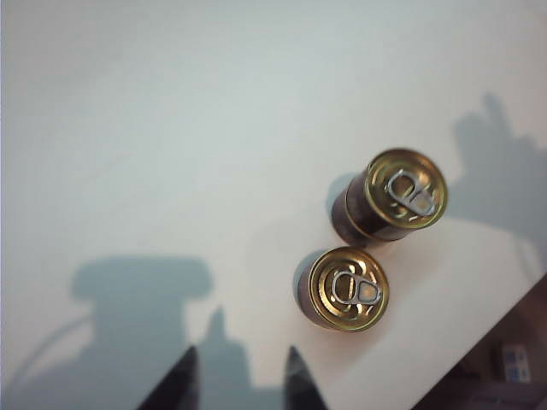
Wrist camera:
| the can near [343, 294] lateral offset from jaws (centimetres) | right by 4.8 |
| the can near [343, 294] depth (centimetres) | 25.0 |
